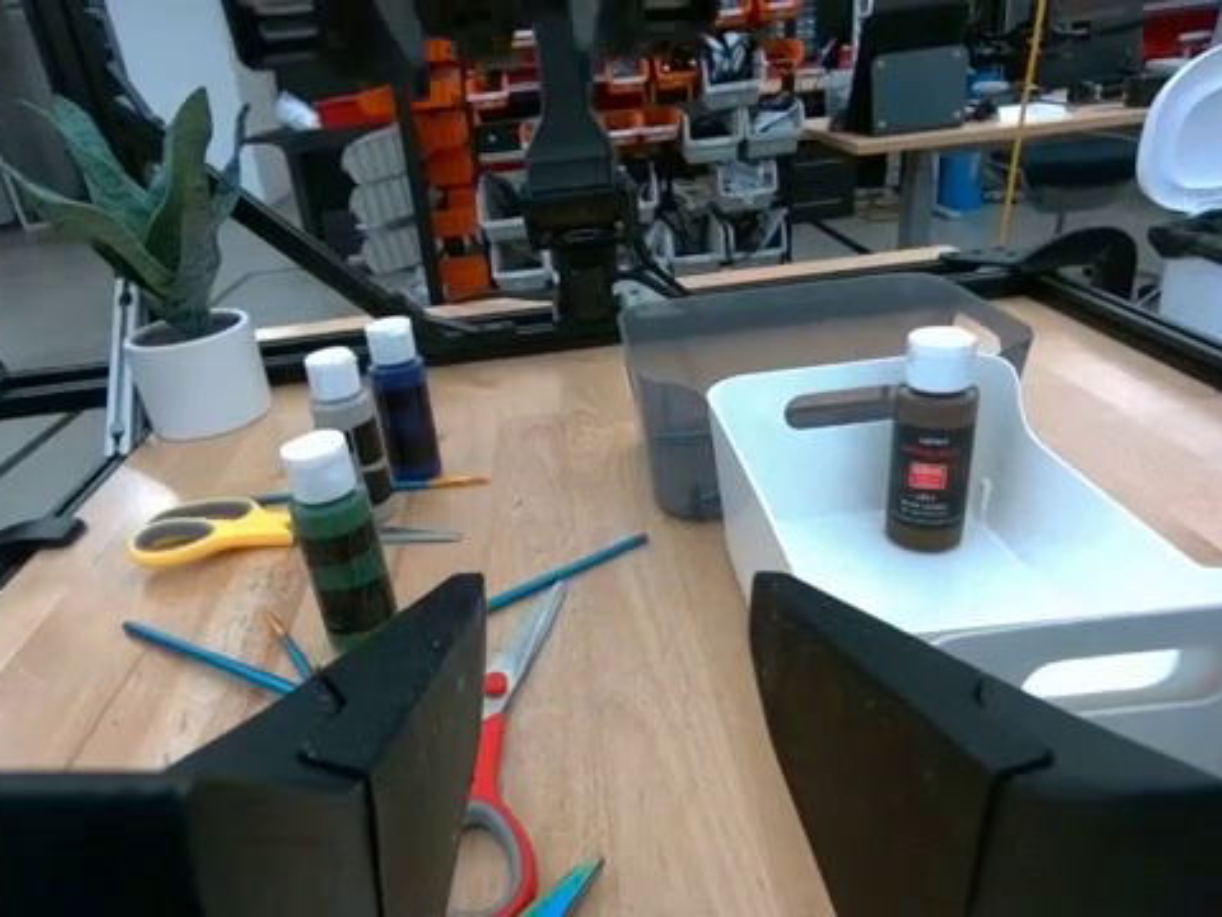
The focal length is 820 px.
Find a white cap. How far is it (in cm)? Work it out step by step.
Position in the image: (943, 345)
Edges: (941, 327), (941, 393)
Size in the image = 393 - 327 = 66 px
True size ≈ 2.8 cm
Depth = focal length × true size / size in the image = 820 × 2.8 / 66 = 34.8 cm
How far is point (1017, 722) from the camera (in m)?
0.064
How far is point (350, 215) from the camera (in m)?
3.210
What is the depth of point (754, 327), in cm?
51.8
